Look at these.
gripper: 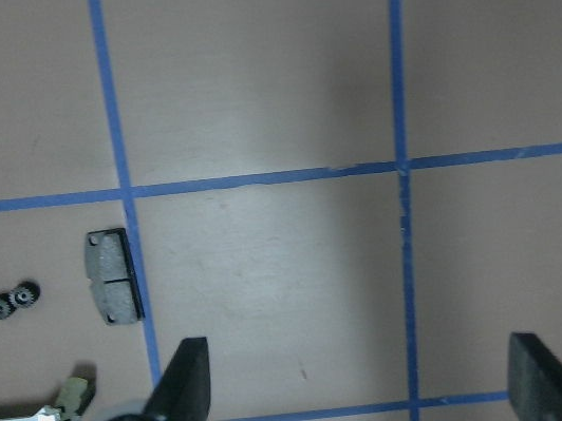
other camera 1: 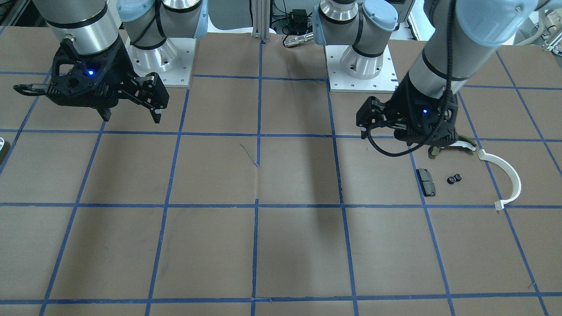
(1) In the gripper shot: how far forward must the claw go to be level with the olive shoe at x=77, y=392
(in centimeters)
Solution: Approximately 26.0 cm.
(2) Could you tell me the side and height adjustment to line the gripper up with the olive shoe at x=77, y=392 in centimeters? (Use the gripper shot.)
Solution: 23.1 cm left and 17.5 cm down in the gripper's own frame.
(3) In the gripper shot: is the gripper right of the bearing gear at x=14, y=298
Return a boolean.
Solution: True
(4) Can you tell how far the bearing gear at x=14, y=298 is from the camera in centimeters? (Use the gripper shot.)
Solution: The depth is 43.3 cm.
